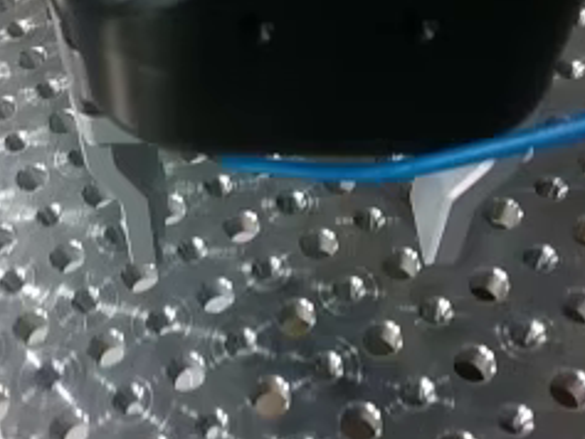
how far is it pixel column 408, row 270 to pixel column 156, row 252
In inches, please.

About 2.4 inches.

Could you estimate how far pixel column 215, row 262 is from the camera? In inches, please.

About 7.2 inches.

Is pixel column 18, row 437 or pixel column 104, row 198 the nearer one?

Pixel column 18, row 437.

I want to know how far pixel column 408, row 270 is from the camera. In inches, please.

About 7.1 inches.

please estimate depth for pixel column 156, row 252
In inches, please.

About 6.8 inches.

